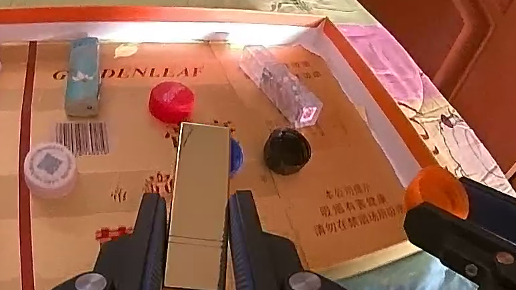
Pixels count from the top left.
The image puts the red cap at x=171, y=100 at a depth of 263 millimetres.
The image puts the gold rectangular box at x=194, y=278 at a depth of 105 millimetres.
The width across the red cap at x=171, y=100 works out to 29 millimetres.
